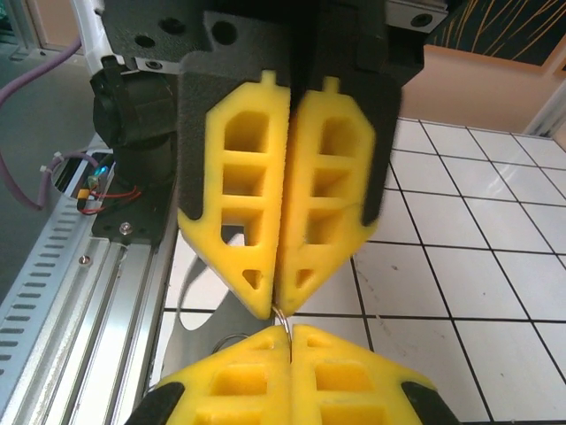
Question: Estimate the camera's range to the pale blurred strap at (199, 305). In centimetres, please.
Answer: Roughly 33.3 centimetres

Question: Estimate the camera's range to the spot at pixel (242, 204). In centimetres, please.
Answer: Roughly 8.8 centimetres

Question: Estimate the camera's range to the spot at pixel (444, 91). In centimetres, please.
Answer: Roughly 69.7 centimetres

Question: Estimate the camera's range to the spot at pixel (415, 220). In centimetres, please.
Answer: Roughly 47.0 centimetres

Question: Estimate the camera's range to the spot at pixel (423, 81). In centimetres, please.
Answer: Roughly 67.8 centimetres

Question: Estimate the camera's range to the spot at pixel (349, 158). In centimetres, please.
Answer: Roughly 9.2 centimetres

